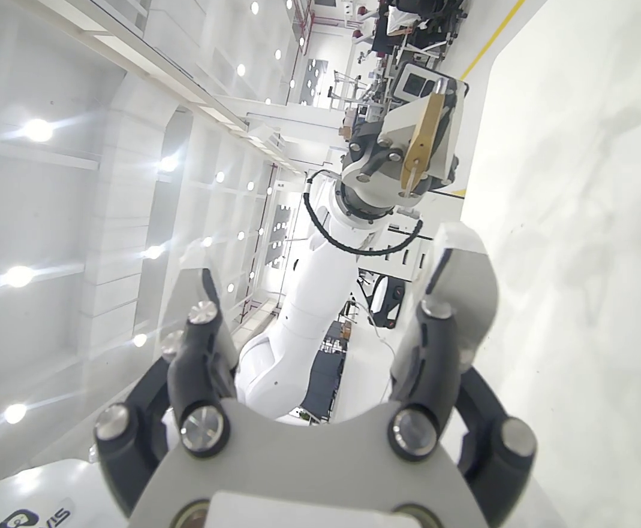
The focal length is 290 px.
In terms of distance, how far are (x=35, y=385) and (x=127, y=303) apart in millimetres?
1509

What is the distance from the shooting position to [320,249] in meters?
0.39

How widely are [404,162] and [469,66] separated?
13.861ft

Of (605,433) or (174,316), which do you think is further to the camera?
(605,433)

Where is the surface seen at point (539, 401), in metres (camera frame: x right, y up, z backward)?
(0.234, -0.146, -0.322)

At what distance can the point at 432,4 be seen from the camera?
4100mm

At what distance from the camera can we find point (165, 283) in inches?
190.29

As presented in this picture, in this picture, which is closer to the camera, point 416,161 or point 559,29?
point 416,161

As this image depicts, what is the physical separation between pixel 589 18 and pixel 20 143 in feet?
12.87

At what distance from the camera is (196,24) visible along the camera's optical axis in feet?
12.63

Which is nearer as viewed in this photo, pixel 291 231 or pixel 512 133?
pixel 512 133

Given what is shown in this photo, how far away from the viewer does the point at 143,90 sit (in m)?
3.24

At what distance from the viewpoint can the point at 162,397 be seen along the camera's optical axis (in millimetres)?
89

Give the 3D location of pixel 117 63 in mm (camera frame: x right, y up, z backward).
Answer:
(-2309, 2299, -2840)

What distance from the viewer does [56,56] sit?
2.44 metres

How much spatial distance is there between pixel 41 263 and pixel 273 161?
5.31 m

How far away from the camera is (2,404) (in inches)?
111.99

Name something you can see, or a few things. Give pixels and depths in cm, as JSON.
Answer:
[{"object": "brass padlock", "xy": [423, 139], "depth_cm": 21.5}]
